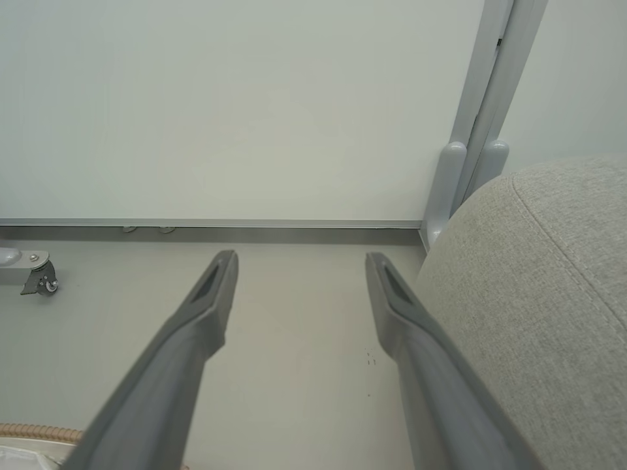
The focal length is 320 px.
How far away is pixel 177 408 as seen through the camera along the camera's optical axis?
6.4cm

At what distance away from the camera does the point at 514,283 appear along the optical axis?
0.220 meters

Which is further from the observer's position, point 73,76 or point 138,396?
point 73,76

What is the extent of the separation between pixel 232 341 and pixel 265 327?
5.7cm

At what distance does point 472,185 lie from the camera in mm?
562

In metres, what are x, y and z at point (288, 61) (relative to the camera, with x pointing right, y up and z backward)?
(-0.035, 0.242, -0.444)

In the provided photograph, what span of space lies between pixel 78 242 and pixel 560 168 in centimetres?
84.4

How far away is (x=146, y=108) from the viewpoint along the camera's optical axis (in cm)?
48.1

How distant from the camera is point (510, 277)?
22.4 centimetres

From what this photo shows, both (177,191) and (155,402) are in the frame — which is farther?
(177,191)

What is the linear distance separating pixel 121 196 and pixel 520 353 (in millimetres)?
644

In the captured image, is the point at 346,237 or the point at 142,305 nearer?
the point at 142,305

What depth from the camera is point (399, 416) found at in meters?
0.431

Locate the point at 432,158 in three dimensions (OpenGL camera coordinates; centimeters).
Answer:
(19.4, 12.5, -53.9)

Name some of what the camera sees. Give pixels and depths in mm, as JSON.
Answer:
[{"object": "caster", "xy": [38, 277], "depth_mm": 539}, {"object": "grey seat", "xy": [578, 294], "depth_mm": 185}]

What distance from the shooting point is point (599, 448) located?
0.147m

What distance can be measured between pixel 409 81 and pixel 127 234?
2.133ft

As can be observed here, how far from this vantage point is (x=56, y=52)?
42.7cm
